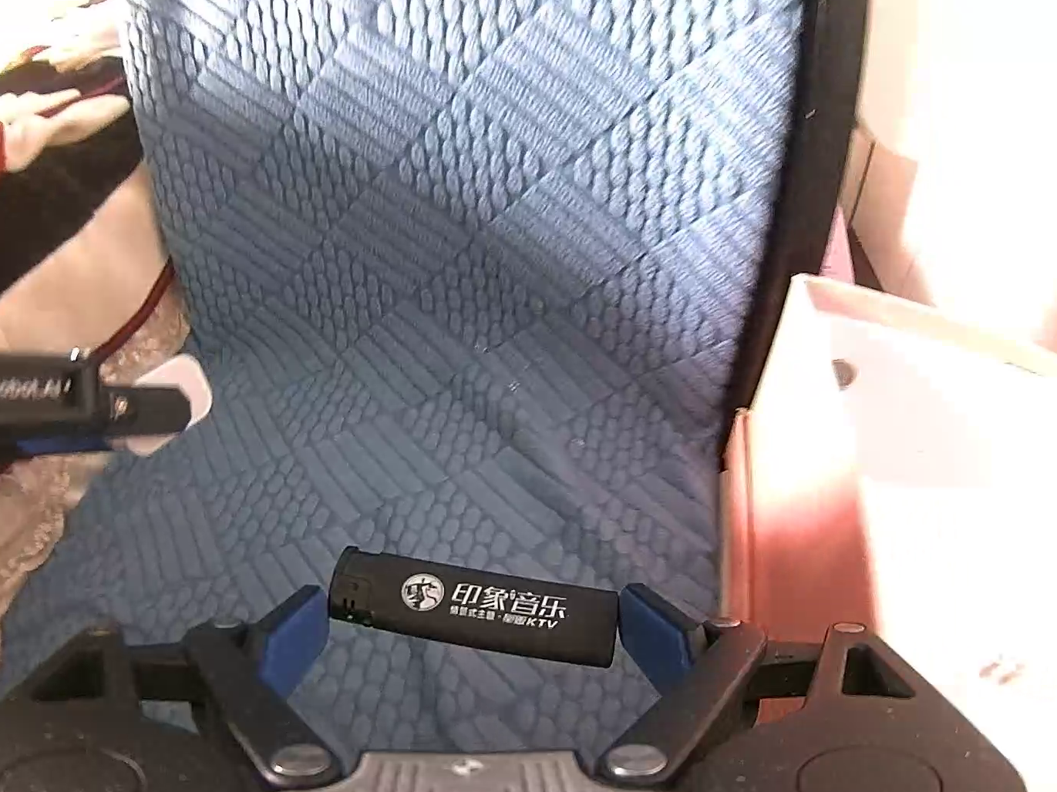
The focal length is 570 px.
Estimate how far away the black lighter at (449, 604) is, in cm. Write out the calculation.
True size ≈ 7.0 cm
Edges: (330, 584), (617, 632)
Size in pixels = sqrt((617 - 330)^2 + (632 - 584)^2) = 291 px
Depth = focal length * true size / size in pixels = 570 * 7.0 / 291 = 13.7 cm
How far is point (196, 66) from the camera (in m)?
0.235
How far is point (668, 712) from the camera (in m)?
0.065
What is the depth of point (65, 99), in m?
0.266
